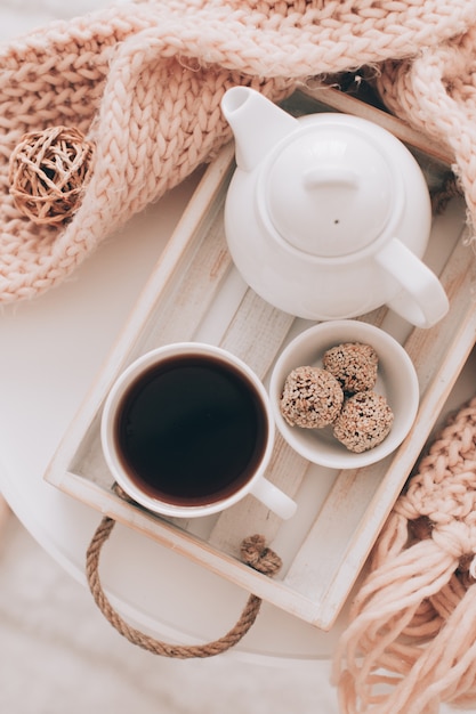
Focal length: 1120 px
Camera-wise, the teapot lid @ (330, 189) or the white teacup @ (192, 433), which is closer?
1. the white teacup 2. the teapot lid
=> 2. the teapot lid
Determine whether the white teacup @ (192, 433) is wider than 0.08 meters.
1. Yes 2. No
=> 1. Yes
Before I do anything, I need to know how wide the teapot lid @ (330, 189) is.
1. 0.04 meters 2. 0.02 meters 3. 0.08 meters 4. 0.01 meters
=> 3. 0.08 meters
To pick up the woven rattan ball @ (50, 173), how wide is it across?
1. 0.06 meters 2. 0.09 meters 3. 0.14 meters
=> 1. 0.06 meters
